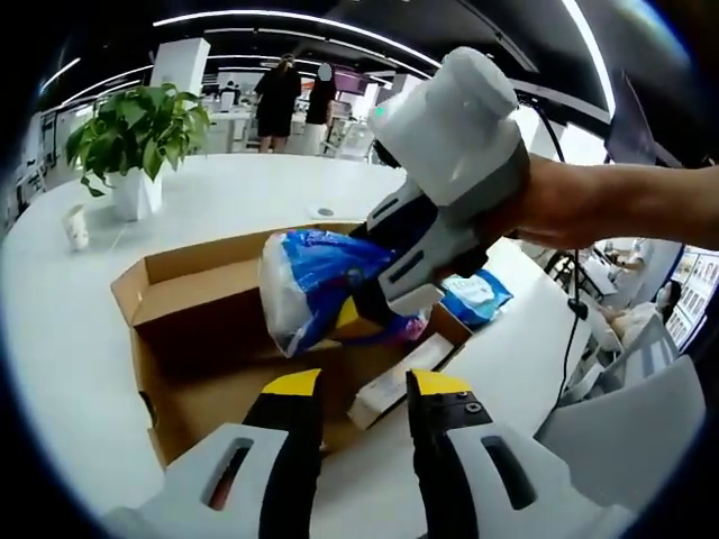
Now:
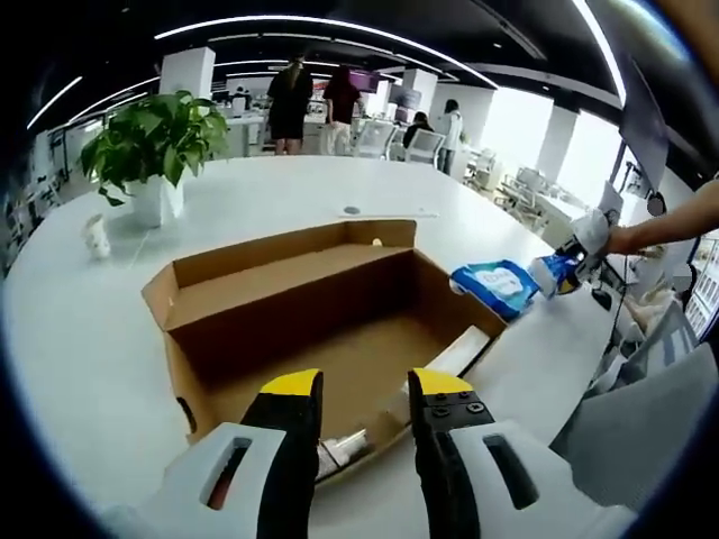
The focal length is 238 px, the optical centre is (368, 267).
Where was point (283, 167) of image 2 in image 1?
[262, 166]
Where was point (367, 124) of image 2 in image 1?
[353, 126]
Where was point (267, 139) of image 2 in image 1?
[253, 136]
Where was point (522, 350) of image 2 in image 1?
[491, 359]
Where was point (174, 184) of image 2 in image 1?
[152, 178]
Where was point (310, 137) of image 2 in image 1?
[295, 136]
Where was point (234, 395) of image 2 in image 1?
[198, 392]
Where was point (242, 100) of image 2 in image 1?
[231, 95]
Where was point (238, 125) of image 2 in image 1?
[224, 120]
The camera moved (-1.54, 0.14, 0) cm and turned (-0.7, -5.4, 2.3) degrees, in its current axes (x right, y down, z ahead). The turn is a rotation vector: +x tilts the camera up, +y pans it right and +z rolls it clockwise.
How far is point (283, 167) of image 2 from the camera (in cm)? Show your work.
Same point in image 1: (262, 166)
Lens distortion: too large to triangulate
Depth by eye ≈ 77.1 cm
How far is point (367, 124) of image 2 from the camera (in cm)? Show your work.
Same point in image 1: (353, 126)
Lens distortion: too large to triangulate
Depth by eye ≈ 225.1 cm
